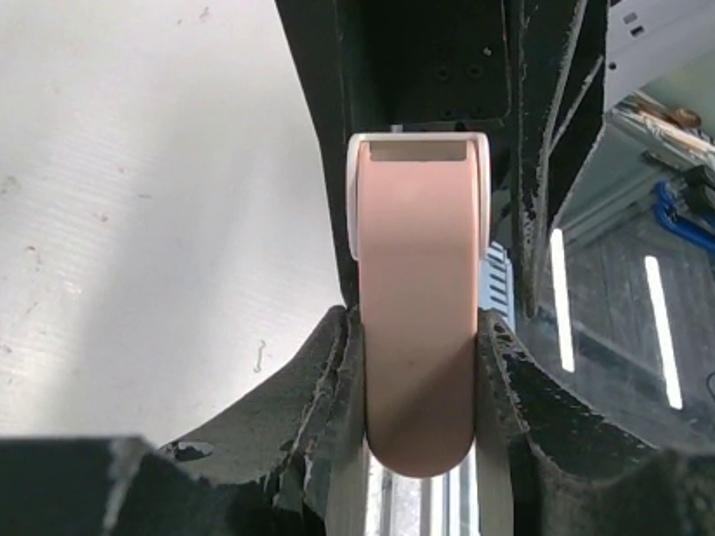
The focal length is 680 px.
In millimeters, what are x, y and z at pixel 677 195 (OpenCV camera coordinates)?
(371, -84, 754)

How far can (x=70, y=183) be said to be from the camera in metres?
0.405

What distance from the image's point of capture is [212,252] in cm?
43.4

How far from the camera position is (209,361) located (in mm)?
402

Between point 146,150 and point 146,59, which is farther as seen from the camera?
point 146,59

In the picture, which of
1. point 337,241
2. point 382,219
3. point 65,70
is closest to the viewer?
point 382,219

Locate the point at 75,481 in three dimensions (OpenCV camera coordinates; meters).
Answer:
(-0.014, 0.010, 0.035)

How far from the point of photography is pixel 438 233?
0.121 meters

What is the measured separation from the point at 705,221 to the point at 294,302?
0.534 metres

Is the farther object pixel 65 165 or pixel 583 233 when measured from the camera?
pixel 583 233

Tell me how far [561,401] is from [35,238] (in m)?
0.354

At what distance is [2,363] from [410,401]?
0.283 meters

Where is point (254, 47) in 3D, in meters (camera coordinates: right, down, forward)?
(-0.079, -0.171, 0.530)

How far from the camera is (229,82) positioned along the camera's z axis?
501 millimetres

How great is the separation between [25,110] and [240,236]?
14.3 centimetres

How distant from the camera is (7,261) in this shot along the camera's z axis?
36.9 cm

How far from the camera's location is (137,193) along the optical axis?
424mm

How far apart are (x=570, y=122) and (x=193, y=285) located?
28.2cm

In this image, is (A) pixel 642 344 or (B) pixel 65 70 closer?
(B) pixel 65 70

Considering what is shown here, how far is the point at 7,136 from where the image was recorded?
1.304ft

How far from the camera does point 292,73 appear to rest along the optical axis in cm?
53.9

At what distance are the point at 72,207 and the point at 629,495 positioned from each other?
0.409m

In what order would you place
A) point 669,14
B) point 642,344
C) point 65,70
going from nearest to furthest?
1. point 669,14
2. point 65,70
3. point 642,344
